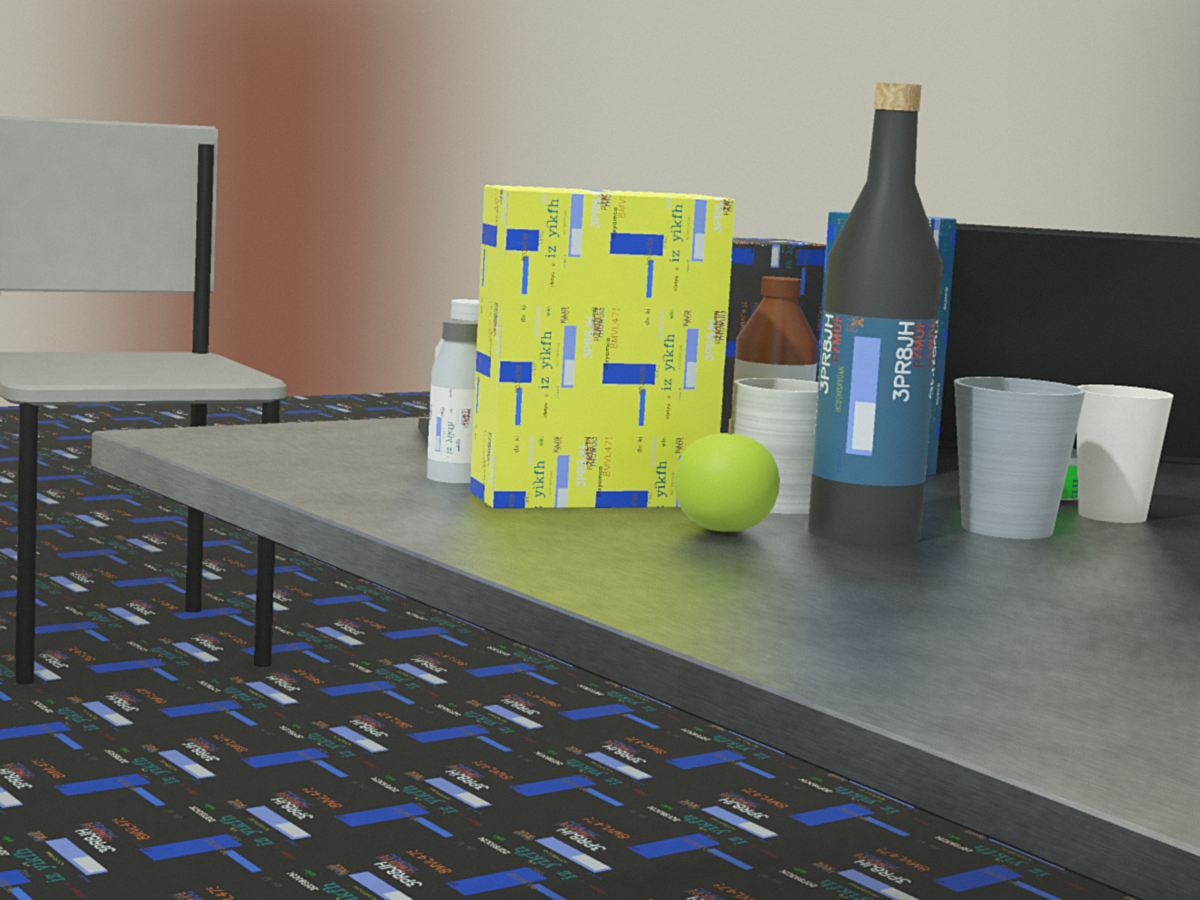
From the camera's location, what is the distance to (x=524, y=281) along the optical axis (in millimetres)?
1428

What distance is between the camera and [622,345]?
1.458 meters

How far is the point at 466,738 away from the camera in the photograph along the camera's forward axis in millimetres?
3077

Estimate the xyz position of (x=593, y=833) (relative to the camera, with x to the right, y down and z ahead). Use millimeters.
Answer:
(-8, 490, 2699)

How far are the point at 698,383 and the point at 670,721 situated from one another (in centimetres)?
180.4

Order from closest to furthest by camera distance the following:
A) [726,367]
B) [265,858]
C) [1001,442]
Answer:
[1001,442], [726,367], [265,858]

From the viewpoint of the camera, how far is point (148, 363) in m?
3.491

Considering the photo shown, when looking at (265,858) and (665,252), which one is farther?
(265,858)

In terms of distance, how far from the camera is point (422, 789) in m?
2.835

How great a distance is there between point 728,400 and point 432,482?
29.3 cm

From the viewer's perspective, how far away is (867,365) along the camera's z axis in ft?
4.521

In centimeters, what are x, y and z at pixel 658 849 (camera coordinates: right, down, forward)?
(7.3, 50.2, 265.4)

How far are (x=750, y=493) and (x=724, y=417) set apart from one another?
335 mm

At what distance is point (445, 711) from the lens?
10.528ft

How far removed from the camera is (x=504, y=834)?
105.38 inches

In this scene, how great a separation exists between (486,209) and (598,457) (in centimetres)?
18.9

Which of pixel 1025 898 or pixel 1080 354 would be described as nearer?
pixel 1080 354
